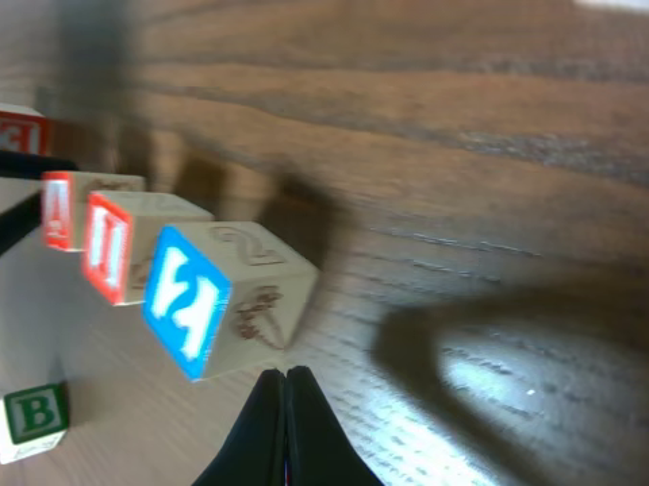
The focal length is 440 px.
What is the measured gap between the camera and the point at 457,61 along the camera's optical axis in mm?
91

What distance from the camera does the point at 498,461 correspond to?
3.51 inches

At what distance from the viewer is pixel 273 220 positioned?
0.412 feet

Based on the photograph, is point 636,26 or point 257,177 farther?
point 257,177

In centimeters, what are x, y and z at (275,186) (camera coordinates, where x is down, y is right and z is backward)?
(-1.6, -1.4, -12.5)

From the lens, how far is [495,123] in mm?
87

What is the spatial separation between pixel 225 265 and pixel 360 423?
5.2 cm

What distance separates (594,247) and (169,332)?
0.092 metres

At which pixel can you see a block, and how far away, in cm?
(66, 209), 15.2 cm

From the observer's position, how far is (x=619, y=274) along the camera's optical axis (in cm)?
7.6

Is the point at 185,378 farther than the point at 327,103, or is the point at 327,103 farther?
the point at 185,378

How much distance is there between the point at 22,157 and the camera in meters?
0.180

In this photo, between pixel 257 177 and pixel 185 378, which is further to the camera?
pixel 185 378

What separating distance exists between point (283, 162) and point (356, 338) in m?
0.051

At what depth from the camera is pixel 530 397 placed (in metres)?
0.085

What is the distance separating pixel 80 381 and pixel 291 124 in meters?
0.195

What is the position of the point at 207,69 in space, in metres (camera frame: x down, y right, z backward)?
(-0.058, -0.039, -0.143)

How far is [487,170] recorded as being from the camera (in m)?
0.088
